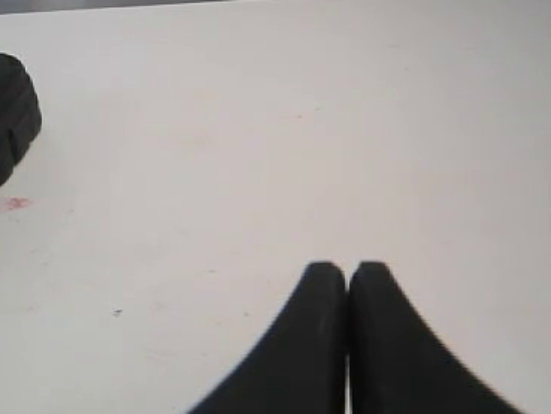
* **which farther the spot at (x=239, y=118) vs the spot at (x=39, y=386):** spot at (x=239, y=118)
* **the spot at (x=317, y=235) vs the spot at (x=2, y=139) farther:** spot at (x=2, y=139)
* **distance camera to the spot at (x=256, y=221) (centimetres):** 42
